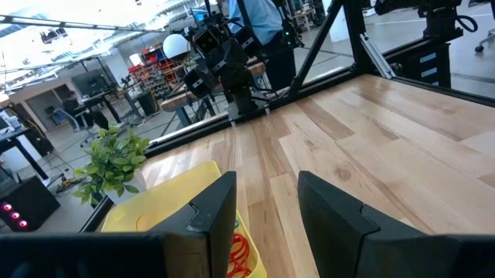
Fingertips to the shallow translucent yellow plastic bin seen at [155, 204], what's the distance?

Around 364 millimetres to the shallow translucent yellow plastic bin seen at [155, 204].

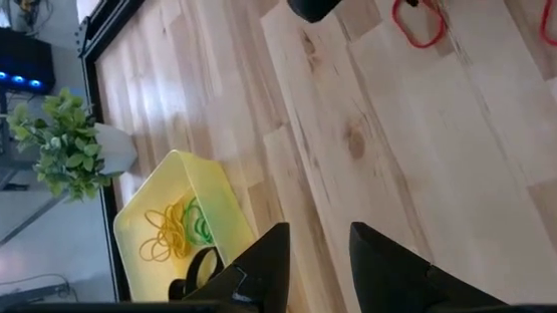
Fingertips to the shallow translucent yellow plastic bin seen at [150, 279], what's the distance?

Around 433 millimetres to the shallow translucent yellow plastic bin seen at [150, 279].

